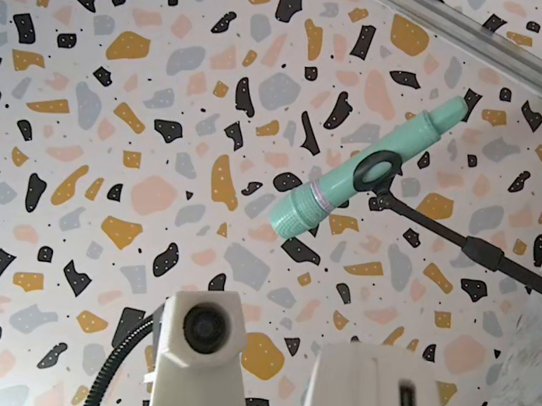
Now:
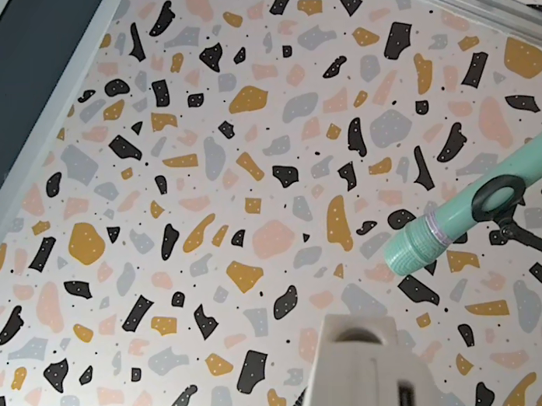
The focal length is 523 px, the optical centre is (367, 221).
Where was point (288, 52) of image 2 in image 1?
[173, 0]
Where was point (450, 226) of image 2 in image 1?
[333, 195]
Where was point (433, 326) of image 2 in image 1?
[313, 284]
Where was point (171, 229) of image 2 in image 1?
[37, 179]
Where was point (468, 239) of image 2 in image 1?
[349, 205]
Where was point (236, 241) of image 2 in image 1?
[113, 195]
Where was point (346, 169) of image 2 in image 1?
[233, 128]
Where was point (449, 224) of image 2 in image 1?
[333, 192]
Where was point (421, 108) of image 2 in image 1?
[310, 74]
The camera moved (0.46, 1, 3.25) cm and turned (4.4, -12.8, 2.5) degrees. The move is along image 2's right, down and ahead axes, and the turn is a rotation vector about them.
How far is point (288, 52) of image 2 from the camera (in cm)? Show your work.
Match in image 1: (173, 0)
Lens distortion: small, but non-square pixels can throw off triangulation
Depth ≈ 82.0 cm
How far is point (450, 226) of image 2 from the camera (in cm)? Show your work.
Match in image 1: (333, 195)
Lens distortion: small
Corrected for the turn = (333, 195) rotated by (-4.4, 12.8, -2.5) degrees = (450, 234)
Disparity in y = 234 - 226 = 8 px, too small to triangulate
Depth ≈ 50.8 cm
